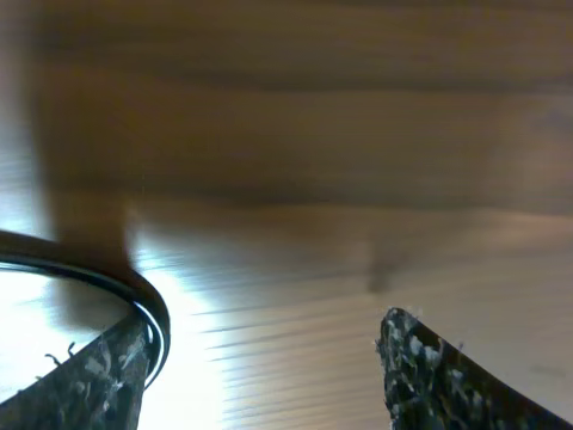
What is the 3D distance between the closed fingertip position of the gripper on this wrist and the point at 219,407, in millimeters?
31

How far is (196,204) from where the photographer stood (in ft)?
0.28

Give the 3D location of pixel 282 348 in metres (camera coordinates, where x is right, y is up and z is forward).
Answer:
(-0.001, -0.038, 0.110)

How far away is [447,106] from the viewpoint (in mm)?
95

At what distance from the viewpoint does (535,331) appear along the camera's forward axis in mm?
142

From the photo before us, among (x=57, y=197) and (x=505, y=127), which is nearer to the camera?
(x=57, y=197)

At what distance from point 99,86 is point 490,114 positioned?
0.09m

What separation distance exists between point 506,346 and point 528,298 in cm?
2.0

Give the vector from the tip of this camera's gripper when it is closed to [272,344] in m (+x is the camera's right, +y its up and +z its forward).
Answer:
(0.004, -0.002, 0.014)

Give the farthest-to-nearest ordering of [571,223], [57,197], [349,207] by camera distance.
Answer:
[571,223] > [349,207] > [57,197]

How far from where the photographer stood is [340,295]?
0.11 meters

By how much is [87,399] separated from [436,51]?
97 mm

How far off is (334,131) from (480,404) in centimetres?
5.8

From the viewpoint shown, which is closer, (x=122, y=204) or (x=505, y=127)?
(x=122, y=204)

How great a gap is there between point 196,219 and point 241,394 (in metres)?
0.06

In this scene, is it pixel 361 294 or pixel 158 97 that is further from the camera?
pixel 361 294

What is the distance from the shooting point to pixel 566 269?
0.438 feet

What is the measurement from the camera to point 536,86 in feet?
0.33

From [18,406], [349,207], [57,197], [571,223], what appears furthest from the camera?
[571,223]

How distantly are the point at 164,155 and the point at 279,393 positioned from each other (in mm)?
80

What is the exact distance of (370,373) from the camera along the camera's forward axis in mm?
125

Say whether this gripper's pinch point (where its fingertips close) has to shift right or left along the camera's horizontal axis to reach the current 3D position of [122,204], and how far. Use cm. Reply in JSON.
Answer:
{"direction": "left", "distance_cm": 2.8}

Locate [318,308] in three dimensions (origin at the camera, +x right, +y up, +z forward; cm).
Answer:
(0.9, -2.6, 10.8)

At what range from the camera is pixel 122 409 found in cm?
7.8

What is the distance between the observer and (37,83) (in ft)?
0.22

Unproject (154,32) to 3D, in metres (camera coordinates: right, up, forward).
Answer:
(-0.025, 0.034, 0.070)

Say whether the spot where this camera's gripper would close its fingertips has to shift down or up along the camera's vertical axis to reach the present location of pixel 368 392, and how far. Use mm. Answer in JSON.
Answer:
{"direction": "down", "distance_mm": 24}
